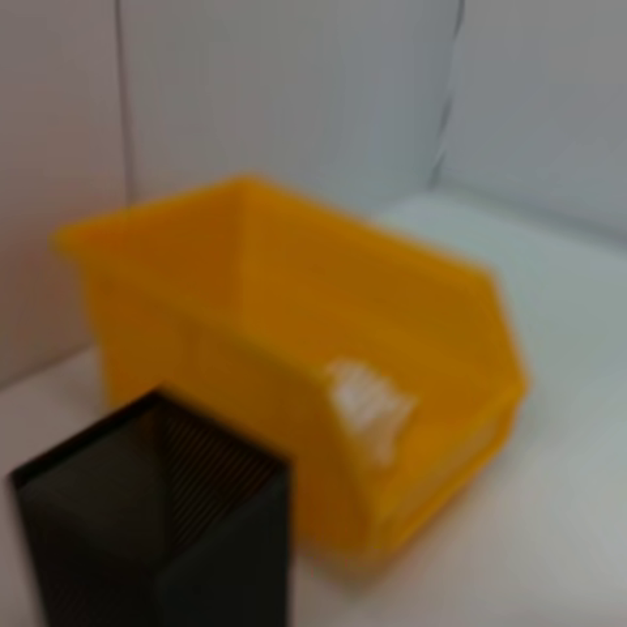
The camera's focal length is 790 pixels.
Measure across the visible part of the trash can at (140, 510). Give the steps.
Real size ~ 9.3 cm
Edges: (17, 510), (288, 510)
Size in pixels = 288 - 17 = 271 px
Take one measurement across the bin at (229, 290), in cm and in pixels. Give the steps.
Real size ~ 24.2 cm
Edges: (124, 212), (480, 468)
Size in pixels = sqrt((480 - 124)**2 + (468 - 212)**2) = 438 px
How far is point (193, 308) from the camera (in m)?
0.369
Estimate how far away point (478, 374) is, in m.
0.436
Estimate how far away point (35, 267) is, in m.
0.478
